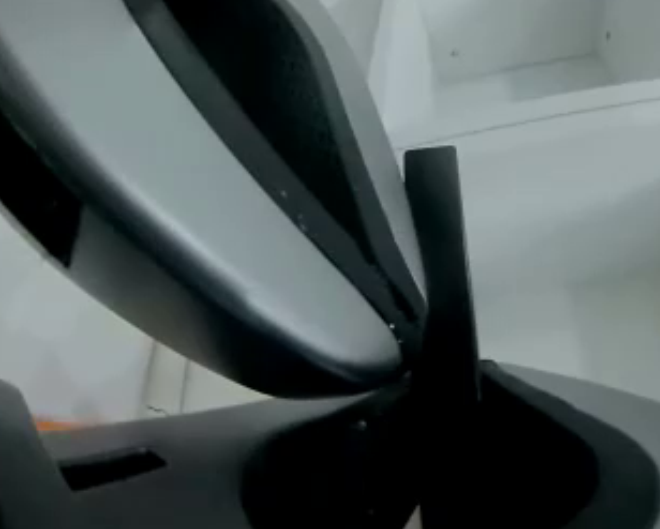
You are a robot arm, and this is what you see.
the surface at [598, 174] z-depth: 14.0 cm
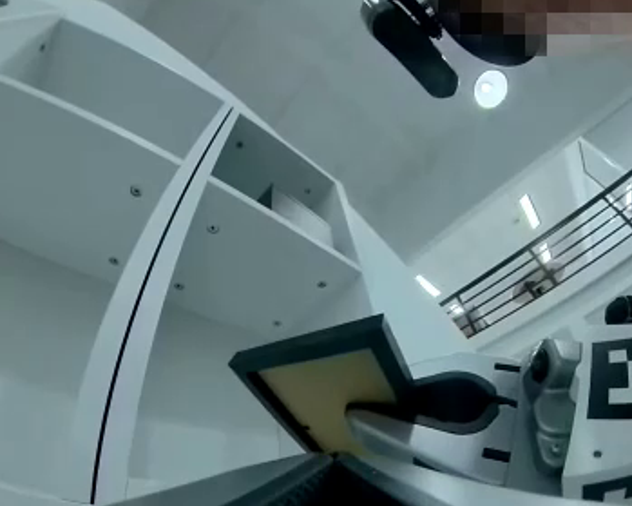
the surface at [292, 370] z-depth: 16.0 cm
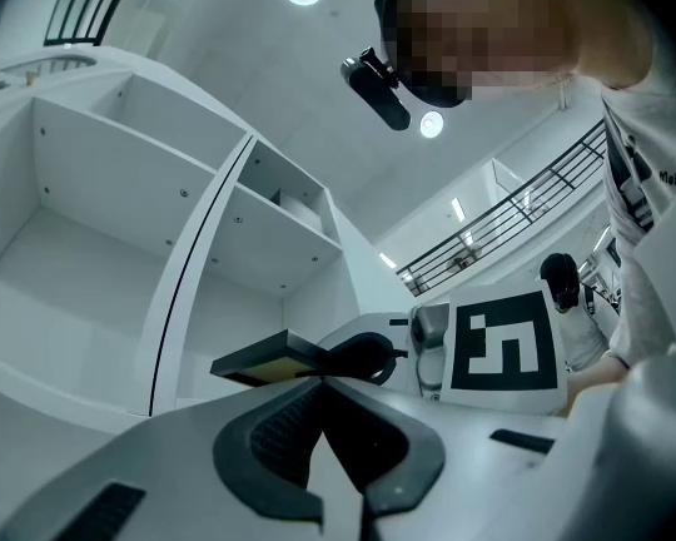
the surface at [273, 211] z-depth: 34.1 cm
